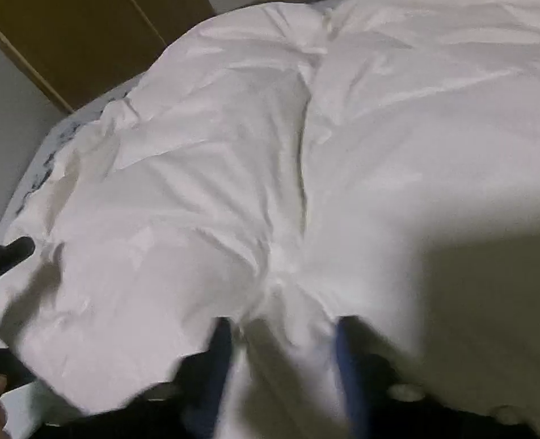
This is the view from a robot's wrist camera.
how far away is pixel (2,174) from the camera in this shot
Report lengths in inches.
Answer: 23.7 inches
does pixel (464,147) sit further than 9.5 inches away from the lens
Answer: nope
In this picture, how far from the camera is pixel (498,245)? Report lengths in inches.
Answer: 4.4 inches
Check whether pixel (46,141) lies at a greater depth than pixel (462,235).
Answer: yep
